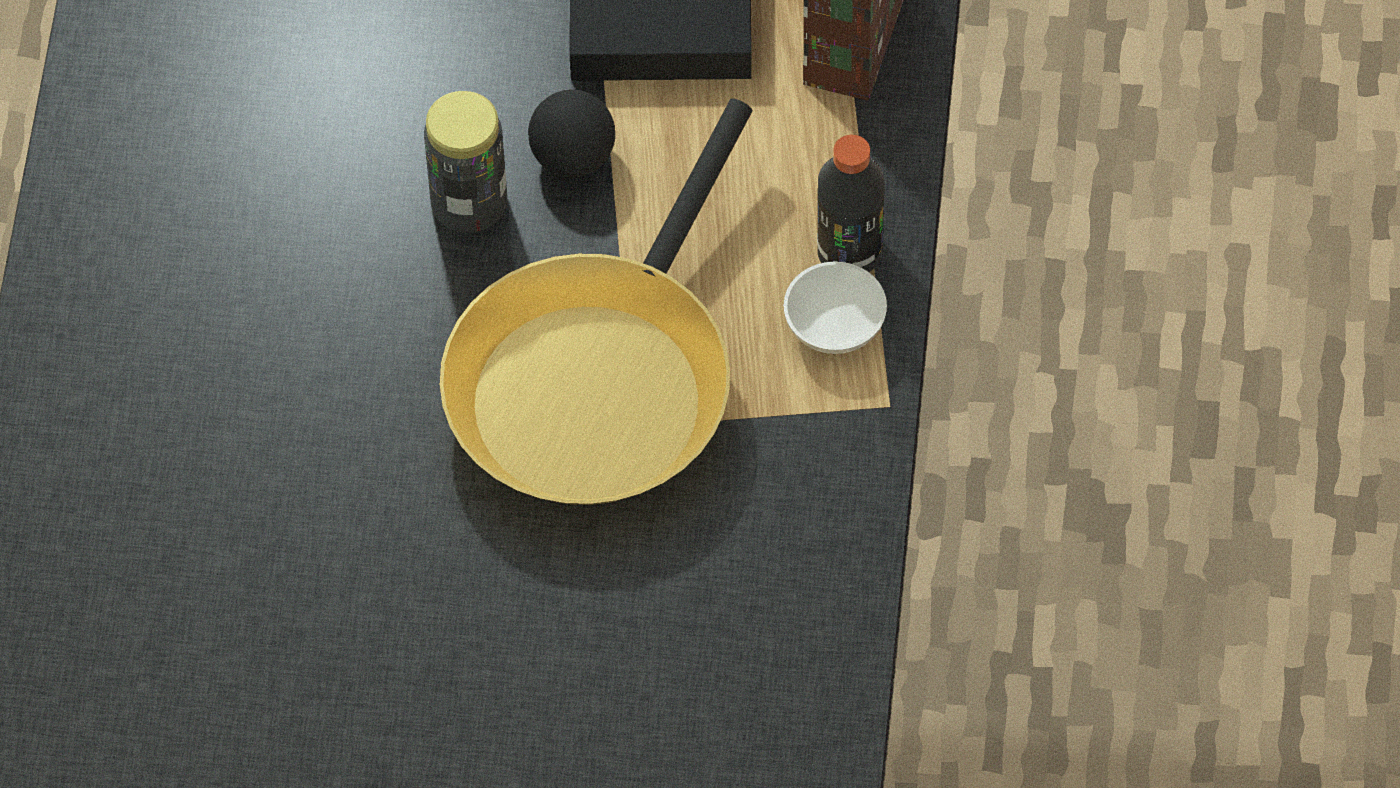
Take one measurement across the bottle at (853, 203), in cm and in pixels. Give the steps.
Actual size ≈ 5.4 cm
Opposite edges: (818, 202), (883, 204)
Size in pixels = √((883 − 818)² + (204 − 202)²) = 65 px
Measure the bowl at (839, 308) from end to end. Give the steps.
Actual size ≈ 8.5 cm
Opposite edges: (784, 308), (886, 308)
Size in pixels = 886 − 784 = 102 px
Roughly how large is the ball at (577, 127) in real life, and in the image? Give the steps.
Actual size ≈ 7.3 cm
Opposite edges: (541, 164), (602, 102)
Size in pixels = √((602 − 541)² + (164 − 102)²) = 87 px
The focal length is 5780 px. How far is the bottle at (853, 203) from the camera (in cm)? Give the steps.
Distance = focal length × actual size ÷ size in pixels = 5780 × 5.4 ÷ 65 = 480.2 cm
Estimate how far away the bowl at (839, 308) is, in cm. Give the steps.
Distance = focal length × actual size ÷ size in pixels = 5780 × 8.5 ÷ 102 = 481.7 cm
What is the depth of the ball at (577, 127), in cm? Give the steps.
Distance = focal length × actual size ÷ size in pixels = 5780 × 7.3 ÷ 87 = 485.0 cm
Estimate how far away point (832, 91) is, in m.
4.960
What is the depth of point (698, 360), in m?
4.810
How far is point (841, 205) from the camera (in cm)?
477.3
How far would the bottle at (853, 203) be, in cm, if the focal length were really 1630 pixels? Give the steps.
Distance = focal length × actual size ÷ size in pixels = 1630 × 5.4 ÷ 65 = 135.4 cm
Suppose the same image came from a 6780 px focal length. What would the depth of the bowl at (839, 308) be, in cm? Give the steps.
Distance = focal length × actual size ÷ size in pixels = 6780 × 8.5 ÷ 102 = 565.0 cm
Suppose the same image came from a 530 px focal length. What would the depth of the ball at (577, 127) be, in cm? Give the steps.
Distance = focal length × actual size ÷ size in pixels = 530 × 7.3 ÷ 87 = 44.5 cm
